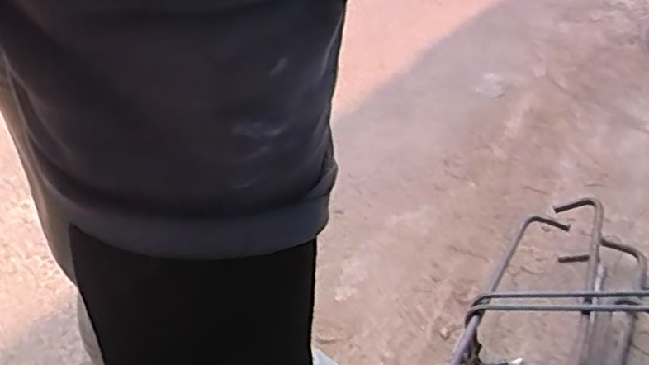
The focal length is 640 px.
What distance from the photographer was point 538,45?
117.8 cm

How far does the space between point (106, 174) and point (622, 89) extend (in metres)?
0.988

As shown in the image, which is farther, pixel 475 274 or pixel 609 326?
pixel 475 274

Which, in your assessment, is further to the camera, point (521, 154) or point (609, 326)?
point (521, 154)

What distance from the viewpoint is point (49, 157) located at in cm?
21.1

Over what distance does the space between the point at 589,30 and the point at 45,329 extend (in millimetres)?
1040

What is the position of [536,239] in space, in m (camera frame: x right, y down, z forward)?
(0.245, 0.066, 0.720)

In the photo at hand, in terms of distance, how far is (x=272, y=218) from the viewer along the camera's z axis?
20.5cm

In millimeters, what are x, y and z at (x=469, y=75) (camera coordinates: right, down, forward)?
(250, -183, 1086)

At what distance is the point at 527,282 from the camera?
65.8 centimetres

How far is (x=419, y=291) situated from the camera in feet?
2.183

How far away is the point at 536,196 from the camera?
77.8 cm

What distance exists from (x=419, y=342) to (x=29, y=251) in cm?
47.1

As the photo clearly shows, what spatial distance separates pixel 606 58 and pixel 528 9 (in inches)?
11.51

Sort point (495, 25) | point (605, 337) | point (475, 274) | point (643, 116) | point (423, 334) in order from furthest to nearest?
point (495, 25), point (643, 116), point (475, 274), point (423, 334), point (605, 337)

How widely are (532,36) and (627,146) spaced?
17.79 inches

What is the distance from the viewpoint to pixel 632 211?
72.1cm

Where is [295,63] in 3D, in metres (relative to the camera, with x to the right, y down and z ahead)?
(-0.008, -0.034, 0.185)

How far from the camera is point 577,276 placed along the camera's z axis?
2.126 ft

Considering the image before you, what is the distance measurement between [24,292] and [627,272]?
0.637 meters

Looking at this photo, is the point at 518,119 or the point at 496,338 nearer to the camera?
the point at 496,338

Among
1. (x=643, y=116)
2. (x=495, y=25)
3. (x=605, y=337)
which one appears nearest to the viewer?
(x=605, y=337)

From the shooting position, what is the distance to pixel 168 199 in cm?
19.8
